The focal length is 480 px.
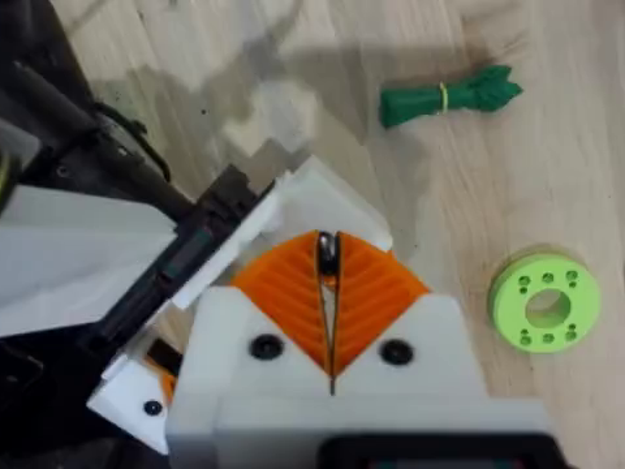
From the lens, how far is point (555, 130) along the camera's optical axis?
1.219ft

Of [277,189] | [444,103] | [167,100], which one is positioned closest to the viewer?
[277,189]

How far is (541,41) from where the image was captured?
0.352m

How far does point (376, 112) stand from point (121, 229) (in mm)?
248

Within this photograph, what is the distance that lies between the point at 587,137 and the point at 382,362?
34.0cm

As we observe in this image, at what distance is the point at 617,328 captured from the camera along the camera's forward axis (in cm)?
42.4

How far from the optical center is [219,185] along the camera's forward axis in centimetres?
21.3

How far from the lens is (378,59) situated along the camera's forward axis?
0.359 m

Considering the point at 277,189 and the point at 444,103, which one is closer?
the point at 277,189

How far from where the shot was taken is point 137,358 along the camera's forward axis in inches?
9.52

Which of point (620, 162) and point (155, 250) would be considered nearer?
point (155, 250)

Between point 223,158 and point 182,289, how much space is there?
0.200 m

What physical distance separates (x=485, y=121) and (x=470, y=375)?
0.300 meters

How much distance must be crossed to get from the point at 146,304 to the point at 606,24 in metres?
0.371

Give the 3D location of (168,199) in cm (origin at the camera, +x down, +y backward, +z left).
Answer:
(-1.6, -21.7, 6.5)

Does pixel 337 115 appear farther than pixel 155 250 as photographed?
Yes

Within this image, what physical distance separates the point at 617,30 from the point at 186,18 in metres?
0.321

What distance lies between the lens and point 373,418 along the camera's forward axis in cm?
10.3

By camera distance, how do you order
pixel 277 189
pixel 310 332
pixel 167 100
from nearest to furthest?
1. pixel 310 332
2. pixel 277 189
3. pixel 167 100

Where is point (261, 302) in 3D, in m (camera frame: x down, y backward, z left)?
(0.021, -0.144, 0.015)

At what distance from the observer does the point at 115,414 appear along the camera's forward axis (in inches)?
9.73

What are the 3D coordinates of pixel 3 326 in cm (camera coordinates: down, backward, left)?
(3.3, -17.1, 11.0)

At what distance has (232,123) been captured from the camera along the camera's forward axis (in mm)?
378
